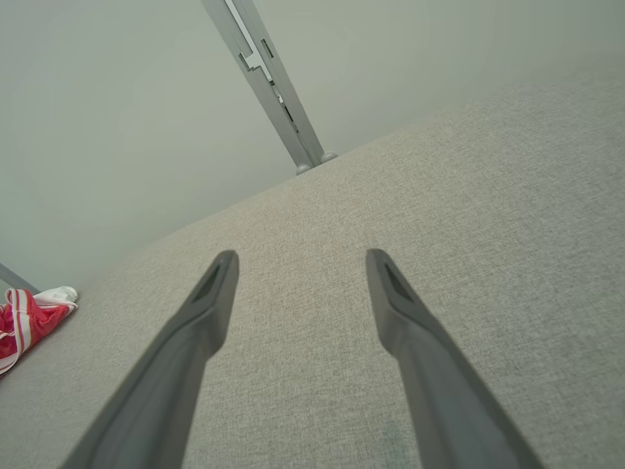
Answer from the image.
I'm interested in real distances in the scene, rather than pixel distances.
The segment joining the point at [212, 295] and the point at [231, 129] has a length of 26.0 inches.
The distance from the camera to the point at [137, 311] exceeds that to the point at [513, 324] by 6.5 inches.
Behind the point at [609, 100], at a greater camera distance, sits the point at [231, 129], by 16.0 inches.
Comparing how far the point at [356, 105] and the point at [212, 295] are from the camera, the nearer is the point at [212, 295].
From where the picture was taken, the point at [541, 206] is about 8.8 inches away.
